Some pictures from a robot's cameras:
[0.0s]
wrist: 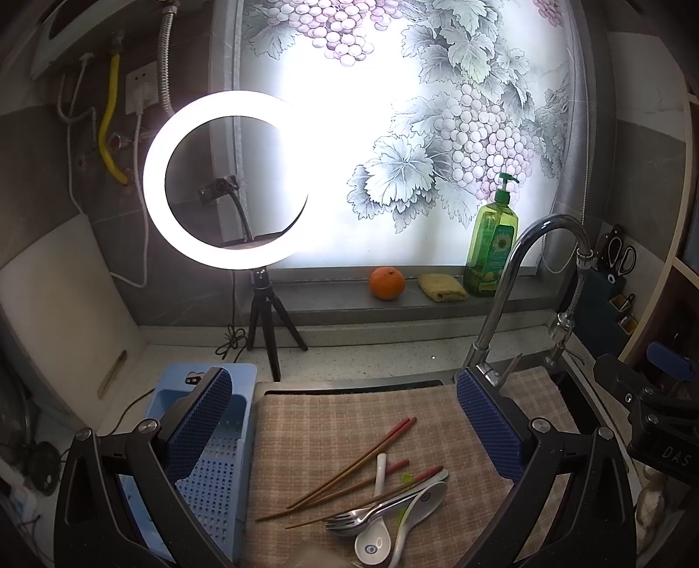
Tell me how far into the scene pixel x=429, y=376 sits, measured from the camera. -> Roughly 18.9 inches.
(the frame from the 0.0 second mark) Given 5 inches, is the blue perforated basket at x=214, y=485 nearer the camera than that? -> No.
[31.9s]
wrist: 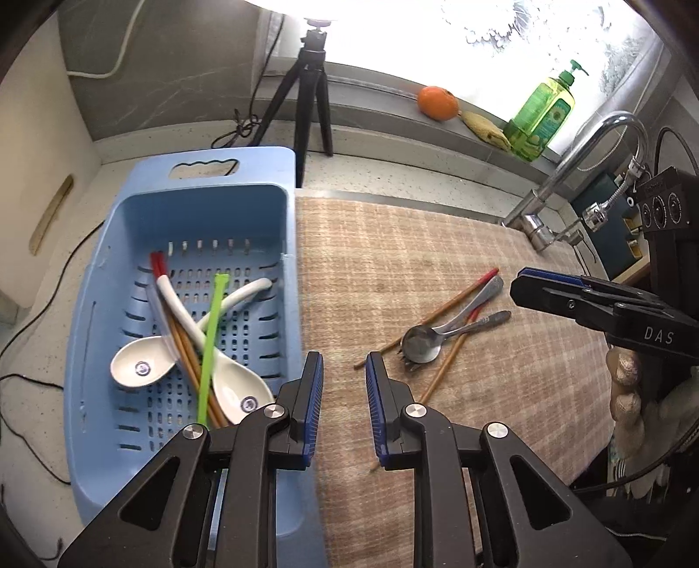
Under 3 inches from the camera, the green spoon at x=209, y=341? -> No.
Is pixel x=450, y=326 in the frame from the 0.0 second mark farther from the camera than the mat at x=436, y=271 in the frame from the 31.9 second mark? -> Yes.
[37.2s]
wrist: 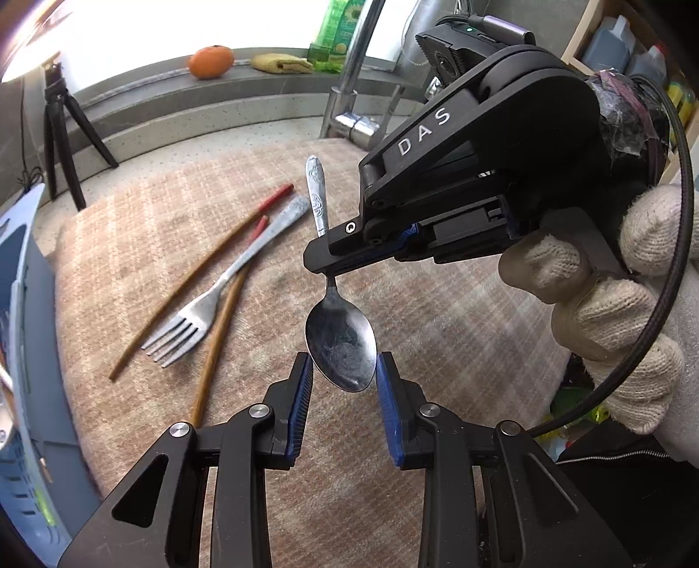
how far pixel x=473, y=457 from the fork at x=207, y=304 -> Roughly 6.6 inches.
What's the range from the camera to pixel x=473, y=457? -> Roughly 2.5 inches.
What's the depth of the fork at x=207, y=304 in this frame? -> Roughly 6.4 inches.
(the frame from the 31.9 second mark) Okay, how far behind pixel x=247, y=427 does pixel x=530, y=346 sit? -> Roughly 7.5 inches.
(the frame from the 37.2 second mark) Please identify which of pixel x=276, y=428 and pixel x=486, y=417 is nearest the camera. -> Pixel x=276, y=428.
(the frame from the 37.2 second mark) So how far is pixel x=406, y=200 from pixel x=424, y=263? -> Roughly 5.8 inches.
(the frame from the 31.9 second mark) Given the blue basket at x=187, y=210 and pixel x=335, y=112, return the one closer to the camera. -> The blue basket at x=187, y=210.
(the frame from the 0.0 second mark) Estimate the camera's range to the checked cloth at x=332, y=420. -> Roughly 14.5 inches.
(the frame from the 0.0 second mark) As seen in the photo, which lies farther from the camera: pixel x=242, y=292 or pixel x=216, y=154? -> Pixel x=242, y=292.
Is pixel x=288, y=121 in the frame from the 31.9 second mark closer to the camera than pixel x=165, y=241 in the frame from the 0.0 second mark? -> Yes.
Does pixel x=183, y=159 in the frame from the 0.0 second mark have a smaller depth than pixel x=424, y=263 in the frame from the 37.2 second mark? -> No.
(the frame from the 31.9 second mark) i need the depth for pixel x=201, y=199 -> Roughly 8.1 inches.
